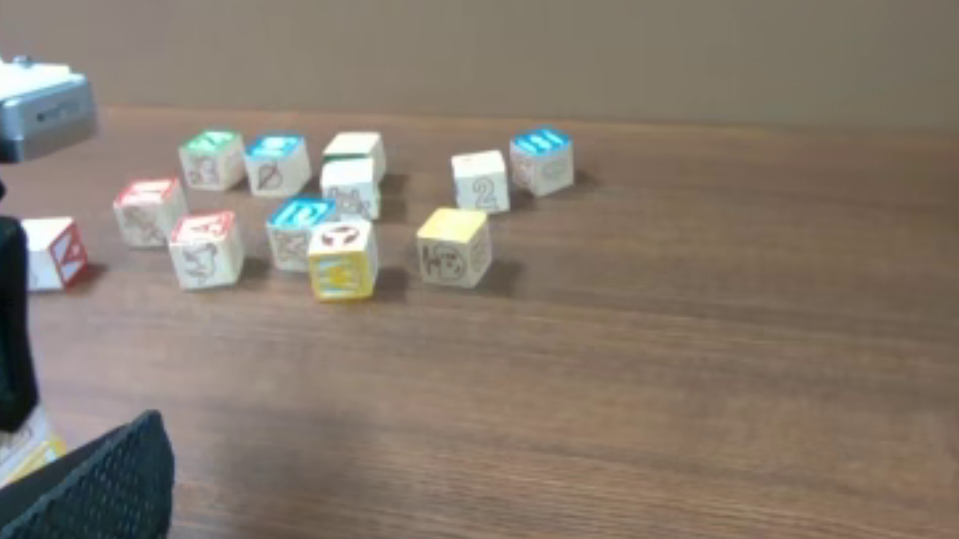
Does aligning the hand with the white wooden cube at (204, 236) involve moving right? No.
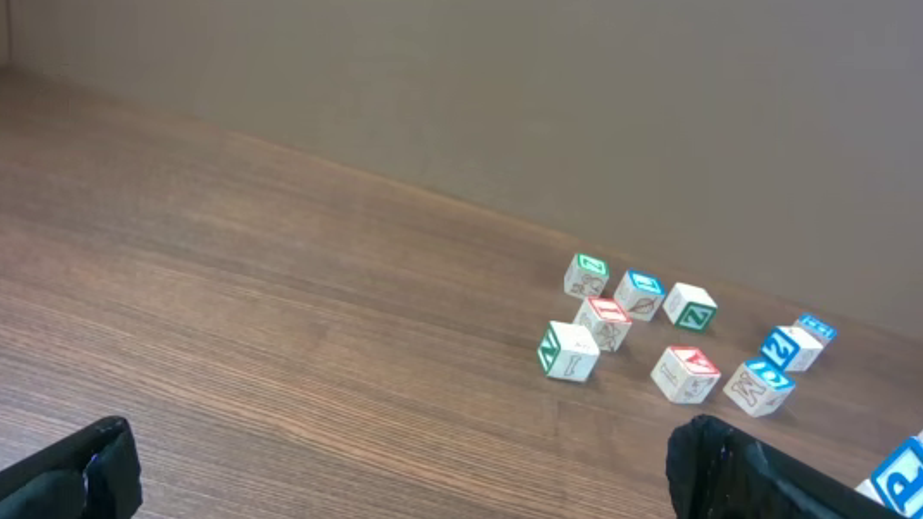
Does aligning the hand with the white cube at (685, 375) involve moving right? Yes.
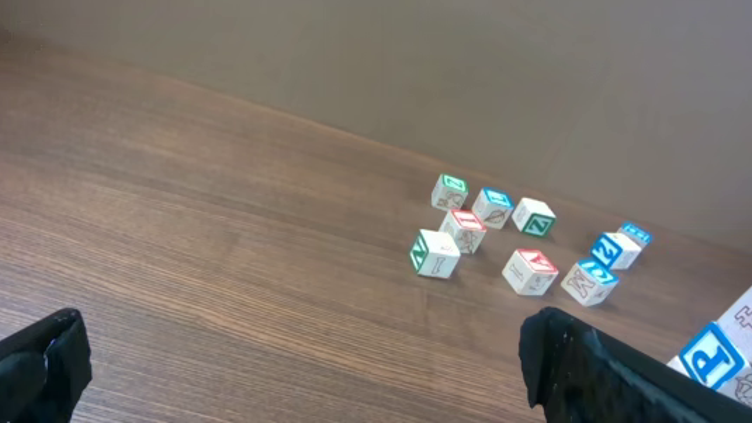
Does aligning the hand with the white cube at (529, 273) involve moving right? Yes.
